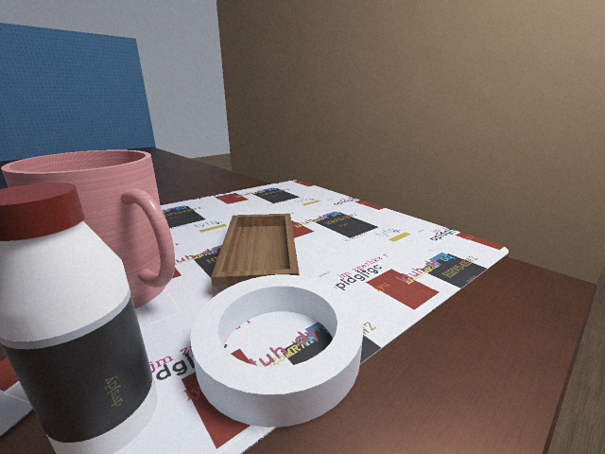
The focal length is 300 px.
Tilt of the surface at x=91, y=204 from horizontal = 89 degrees
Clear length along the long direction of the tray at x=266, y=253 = 13 centimeters
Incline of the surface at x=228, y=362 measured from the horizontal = 0 degrees
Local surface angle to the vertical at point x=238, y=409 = 0 degrees
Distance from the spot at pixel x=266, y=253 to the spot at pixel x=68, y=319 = 21 centimeters
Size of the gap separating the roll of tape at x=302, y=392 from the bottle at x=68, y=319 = 2 centimeters
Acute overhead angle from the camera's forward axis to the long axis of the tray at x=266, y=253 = 5 degrees
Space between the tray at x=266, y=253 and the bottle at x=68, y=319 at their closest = 8 centimeters
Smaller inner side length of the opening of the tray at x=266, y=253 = 6 centimeters
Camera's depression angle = 23 degrees
